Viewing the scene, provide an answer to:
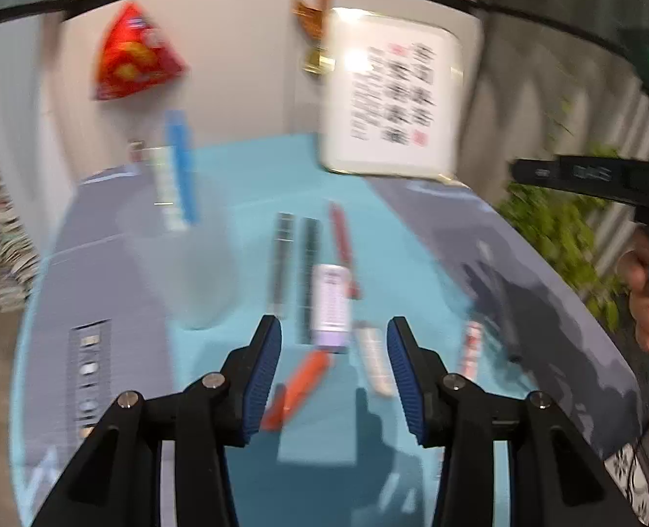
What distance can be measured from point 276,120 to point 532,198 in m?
0.58

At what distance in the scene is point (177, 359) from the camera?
193 mm

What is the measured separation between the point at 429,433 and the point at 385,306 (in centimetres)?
17.8

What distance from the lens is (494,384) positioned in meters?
0.19

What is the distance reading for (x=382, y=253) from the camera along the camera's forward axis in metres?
0.29

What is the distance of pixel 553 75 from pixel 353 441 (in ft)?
2.86

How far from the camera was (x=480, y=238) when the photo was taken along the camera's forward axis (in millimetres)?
313

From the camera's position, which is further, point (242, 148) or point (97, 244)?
point (242, 148)

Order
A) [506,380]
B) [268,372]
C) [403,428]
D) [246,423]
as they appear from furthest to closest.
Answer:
[506,380], [403,428], [268,372], [246,423]

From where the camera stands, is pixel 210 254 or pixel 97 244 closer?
pixel 210 254

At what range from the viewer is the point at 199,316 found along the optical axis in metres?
0.20

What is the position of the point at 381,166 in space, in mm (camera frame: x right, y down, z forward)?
(76, -130, 383)

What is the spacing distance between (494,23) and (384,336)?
0.95 meters

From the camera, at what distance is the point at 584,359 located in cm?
19.6

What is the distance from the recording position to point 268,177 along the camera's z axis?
37.2 cm

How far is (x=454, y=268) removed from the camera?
0.28 m

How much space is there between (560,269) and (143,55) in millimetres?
958

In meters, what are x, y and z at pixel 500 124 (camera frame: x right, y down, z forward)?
(0.536, -0.420, 0.724)

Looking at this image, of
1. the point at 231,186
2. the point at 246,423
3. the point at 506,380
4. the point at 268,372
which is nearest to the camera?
the point at 246,423

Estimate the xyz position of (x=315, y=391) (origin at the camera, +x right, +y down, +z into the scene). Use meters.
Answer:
(-0.007, 0.086, 0.187)

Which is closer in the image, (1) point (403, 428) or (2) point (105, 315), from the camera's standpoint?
(1) point (403, 428)

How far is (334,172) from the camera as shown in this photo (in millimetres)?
385

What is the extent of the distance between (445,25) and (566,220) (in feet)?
1.89
